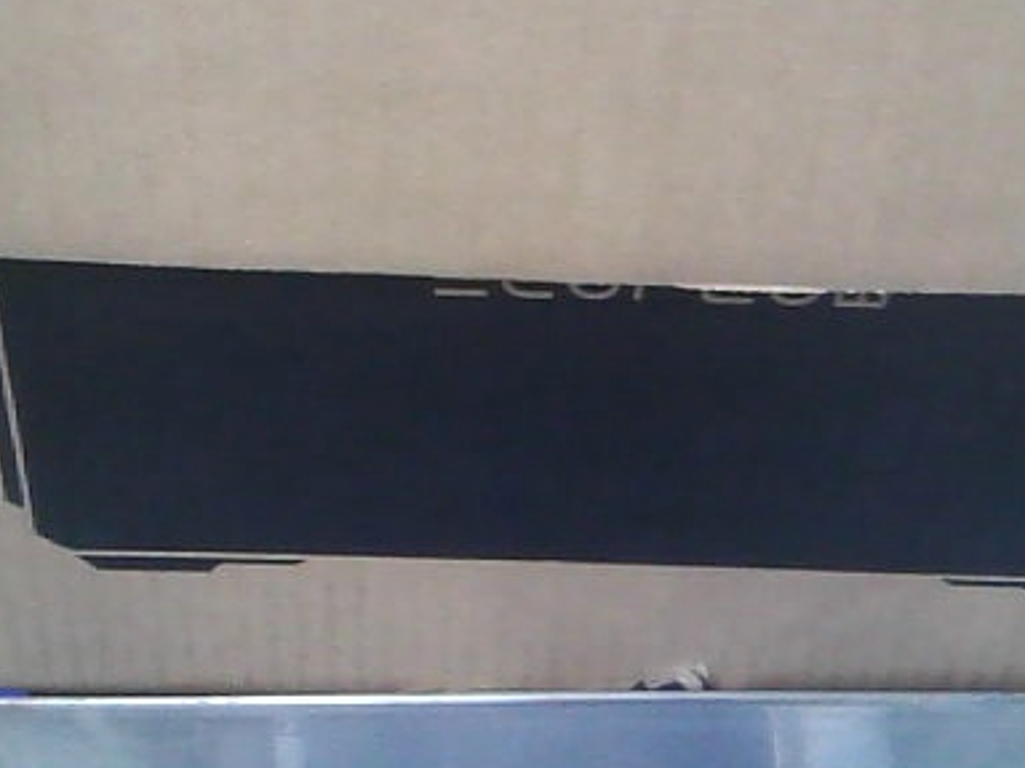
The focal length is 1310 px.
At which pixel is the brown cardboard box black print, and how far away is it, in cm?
(249, 278), 24.0 cm
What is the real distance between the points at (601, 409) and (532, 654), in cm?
6.6
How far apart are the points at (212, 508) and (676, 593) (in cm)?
9.9
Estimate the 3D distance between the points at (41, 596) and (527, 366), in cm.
11.7
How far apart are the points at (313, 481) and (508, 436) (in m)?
0.040
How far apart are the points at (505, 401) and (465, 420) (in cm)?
0.9
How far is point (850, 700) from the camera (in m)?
0.292
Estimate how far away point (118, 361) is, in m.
0.248
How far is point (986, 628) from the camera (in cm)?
28.4
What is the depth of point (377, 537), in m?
0.271
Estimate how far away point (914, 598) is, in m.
0.281
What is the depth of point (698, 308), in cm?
24.2
